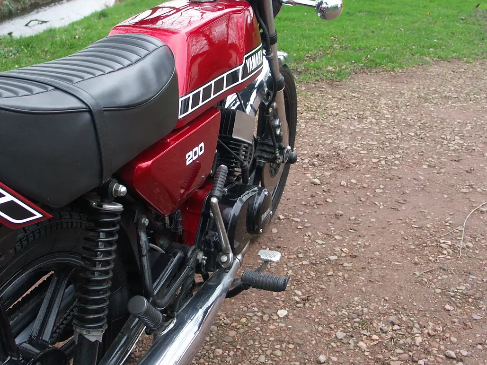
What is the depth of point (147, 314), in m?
1.10
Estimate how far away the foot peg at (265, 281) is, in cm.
135.5
